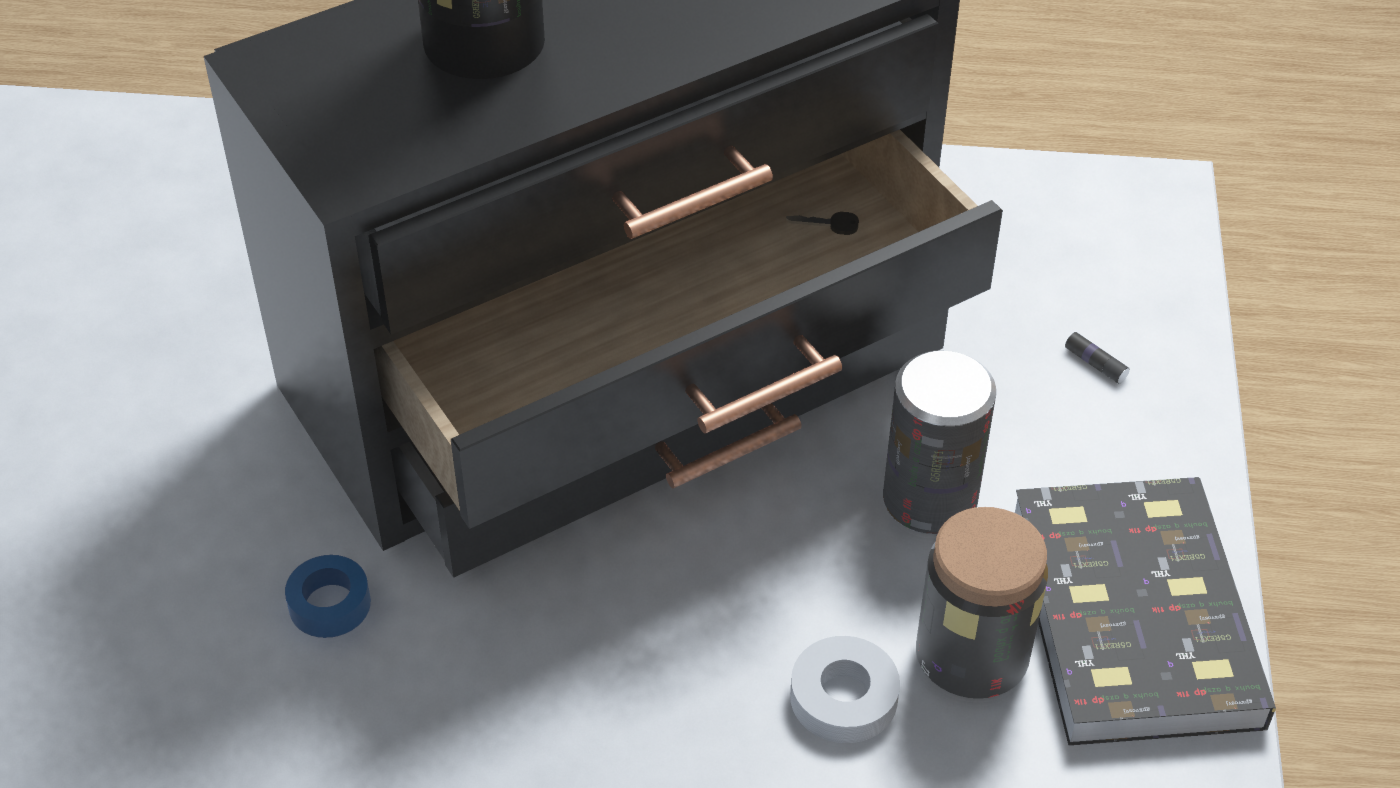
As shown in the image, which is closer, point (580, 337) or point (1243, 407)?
point (580, 337)

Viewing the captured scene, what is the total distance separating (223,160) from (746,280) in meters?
0.502

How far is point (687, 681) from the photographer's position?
52.06 inches

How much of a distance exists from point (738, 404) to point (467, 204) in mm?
211

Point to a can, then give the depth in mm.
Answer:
[937, 439], 1325 mm

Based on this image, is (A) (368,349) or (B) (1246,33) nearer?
(A) (368,349)

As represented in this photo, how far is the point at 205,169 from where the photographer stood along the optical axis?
5.411ft

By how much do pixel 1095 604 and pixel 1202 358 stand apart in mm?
271

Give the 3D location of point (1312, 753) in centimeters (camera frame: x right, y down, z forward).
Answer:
(68.2, 40.0, 227.3)

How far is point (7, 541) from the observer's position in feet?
4.580

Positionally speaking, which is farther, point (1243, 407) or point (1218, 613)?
point (1243, 407)

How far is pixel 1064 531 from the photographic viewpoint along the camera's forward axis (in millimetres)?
1372

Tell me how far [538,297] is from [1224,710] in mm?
524

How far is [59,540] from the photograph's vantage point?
4.583 ft

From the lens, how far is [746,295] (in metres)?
1.394

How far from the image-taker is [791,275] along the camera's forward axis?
1.407 meters

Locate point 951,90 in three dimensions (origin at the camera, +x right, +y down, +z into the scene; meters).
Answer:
(0.374, -0.451, 3.034)

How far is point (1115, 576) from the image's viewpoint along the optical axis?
1347 mm
